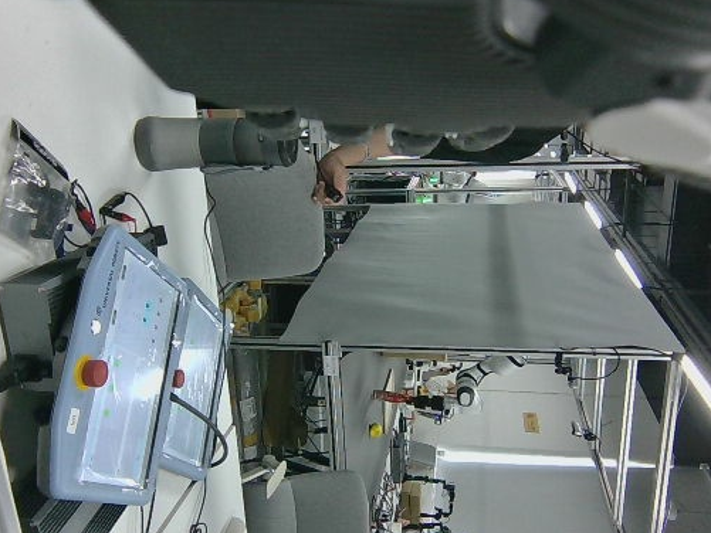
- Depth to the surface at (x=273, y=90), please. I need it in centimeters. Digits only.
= 10.1
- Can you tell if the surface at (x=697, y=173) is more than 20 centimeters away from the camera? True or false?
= false
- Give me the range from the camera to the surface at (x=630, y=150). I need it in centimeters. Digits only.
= 10.3
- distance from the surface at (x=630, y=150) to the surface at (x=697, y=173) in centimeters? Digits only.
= 1.6
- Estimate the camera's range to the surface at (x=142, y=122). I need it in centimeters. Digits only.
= 95.1
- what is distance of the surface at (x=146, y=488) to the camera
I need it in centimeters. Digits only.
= 79.6
